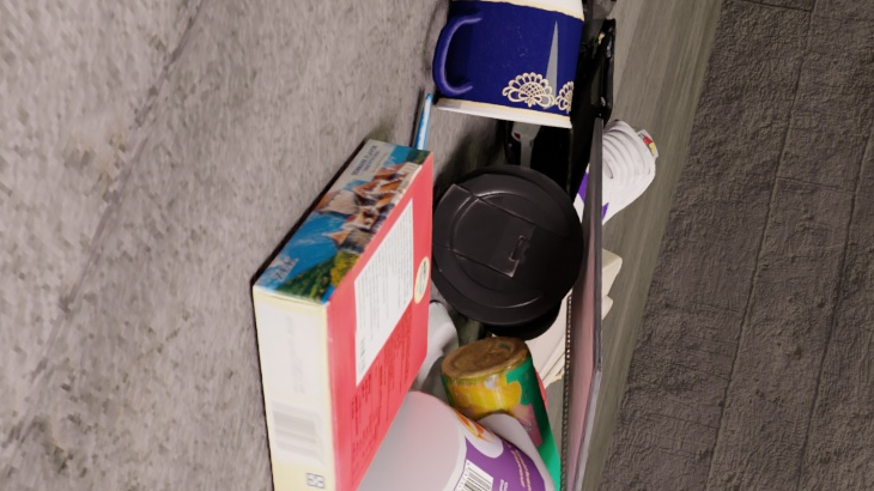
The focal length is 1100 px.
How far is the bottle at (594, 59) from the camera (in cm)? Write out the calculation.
Edge pixels: (598, 7), (592, 129)
Actual size parallel to the image plane ≈ 11.1 cm
Size in pixels = √((598 - 592)² + (129 - 7)²) = 122 px
Depth = focal length × actual size / size in pixels = 1100 × 11.1 / 122 = 100.1 cm
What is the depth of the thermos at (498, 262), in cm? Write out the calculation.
Edge pixels: (507, 166), (507, 334)
Actual size parallel to the image plane ≈ 12.5 cm
Size in pixels = 334 - 166 = 168 px
Depth = focal length × actual size / size in pixels = 1100 × 12.5 / 168 = 81.8 cm
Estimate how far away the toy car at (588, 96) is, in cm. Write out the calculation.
Edge pixels: (614, 20), (533, 169)
Actual size parallel to the image plane ≈ 13.9 cm
Size in pixels = √((614 - 533)² + (169 - 20)²) = 170 px
Depth = focal length × actual size / size in pixels = 1100 × 13.9 / 170 = 89.9 cm
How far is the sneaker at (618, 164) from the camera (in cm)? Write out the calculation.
Edge pixels: (645, 130), (603, 220)
Actual size parallel to the image plane ≈ 9.3 cm
Size in pixels = √((645 - 603)² + (220 - 130)²) = 99 px
Depth = focal length × actual size / size in pixels = 1100 × 9.3 / 99 = 103.3 cm
